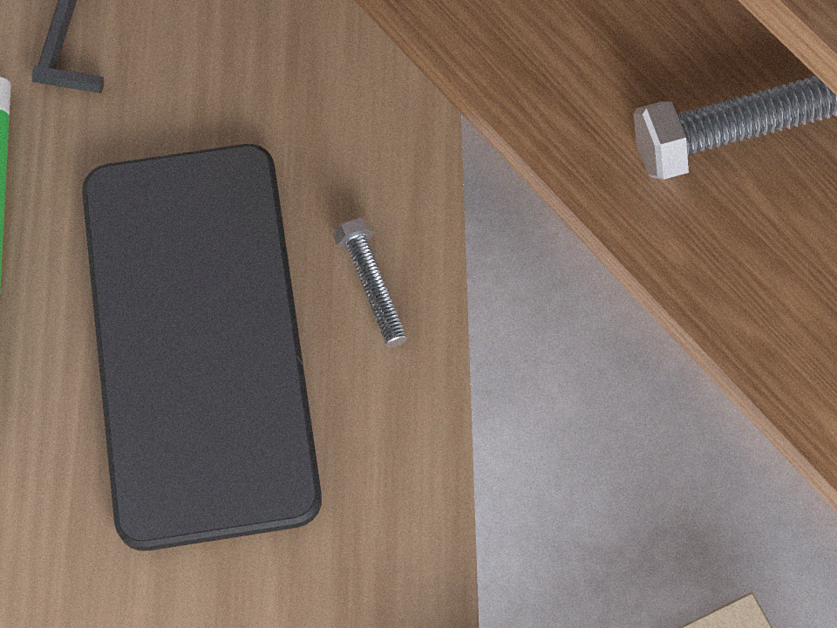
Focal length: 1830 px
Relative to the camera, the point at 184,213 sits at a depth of 64.5 cm.
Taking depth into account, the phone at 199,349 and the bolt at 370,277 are 6.4 cm apart.
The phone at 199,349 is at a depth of 62.5 cm.
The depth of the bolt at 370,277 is 63.3 cm.
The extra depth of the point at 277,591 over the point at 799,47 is 16.2 cm.
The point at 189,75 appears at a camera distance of 67.5 cm.
